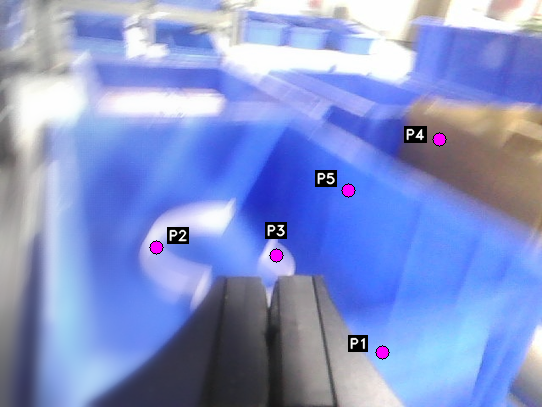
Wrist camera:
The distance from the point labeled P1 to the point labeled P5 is 0.30 metres.
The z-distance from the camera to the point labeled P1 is 0.24 metres.
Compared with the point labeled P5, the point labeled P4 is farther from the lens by 0.14 metres.
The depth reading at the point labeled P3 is 0.56 metres.
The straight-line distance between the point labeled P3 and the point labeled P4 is 0.32 metres.
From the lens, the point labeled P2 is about 0.55 metres away.
